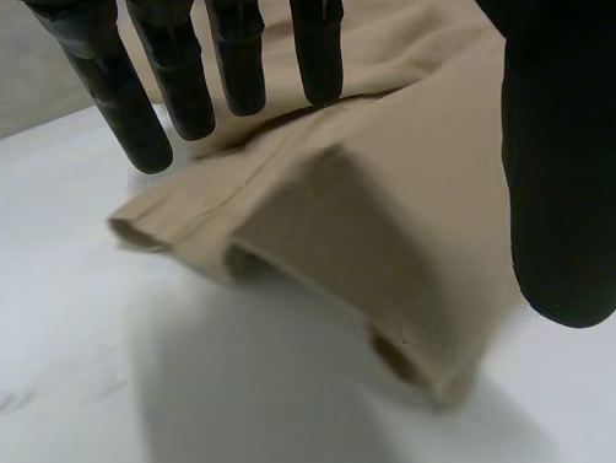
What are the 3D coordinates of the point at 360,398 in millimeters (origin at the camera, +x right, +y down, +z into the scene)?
(17, 54, 154)

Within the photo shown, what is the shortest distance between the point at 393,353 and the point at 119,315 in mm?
132

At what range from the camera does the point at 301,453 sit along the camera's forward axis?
0.143m

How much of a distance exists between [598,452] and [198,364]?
0.136m

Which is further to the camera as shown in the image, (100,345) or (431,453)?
(100,345)

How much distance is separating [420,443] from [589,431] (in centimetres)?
4.6

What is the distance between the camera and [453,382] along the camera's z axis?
0.150m

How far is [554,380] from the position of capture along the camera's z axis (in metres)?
0.142

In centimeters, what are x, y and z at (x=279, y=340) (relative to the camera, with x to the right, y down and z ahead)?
(-1.1, 4.2, 18.5)

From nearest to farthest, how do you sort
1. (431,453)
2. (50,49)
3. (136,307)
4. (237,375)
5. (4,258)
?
1. (431,453)
2. (237,375)
3. (136,307)
4. (4,258)
5. (50,49)

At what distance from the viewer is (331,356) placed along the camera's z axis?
17.2 centimetres

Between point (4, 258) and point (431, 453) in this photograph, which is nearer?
point (431, 453)

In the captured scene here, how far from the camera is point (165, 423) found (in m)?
0.165

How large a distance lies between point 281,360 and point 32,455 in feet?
0.302

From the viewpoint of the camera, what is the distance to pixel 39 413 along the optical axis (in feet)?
0.603

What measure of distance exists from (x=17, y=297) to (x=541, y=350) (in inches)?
10.16

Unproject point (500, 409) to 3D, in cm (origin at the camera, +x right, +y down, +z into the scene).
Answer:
(5.7, 5.3, 13.8)

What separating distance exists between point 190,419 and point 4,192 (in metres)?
0.368

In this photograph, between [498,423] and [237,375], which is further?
[237,375]

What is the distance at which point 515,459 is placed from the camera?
0.412ft

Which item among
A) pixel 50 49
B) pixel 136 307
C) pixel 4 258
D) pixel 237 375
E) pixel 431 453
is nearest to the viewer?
pixel 431 453

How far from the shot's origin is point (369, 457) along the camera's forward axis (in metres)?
0.136

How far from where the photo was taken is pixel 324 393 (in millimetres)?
159
